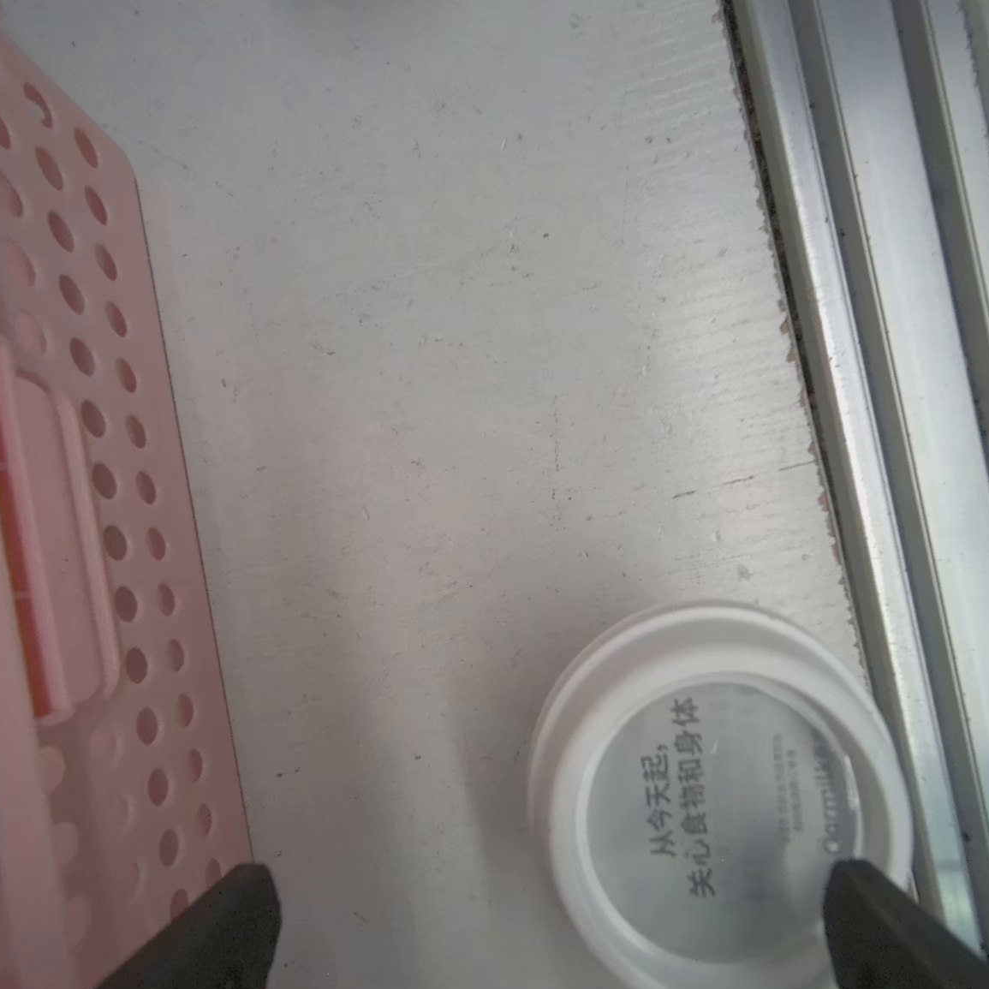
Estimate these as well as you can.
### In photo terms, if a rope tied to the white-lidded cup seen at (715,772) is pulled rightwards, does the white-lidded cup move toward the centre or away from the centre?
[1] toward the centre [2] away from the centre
2

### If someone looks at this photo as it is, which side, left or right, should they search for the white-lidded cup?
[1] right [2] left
1

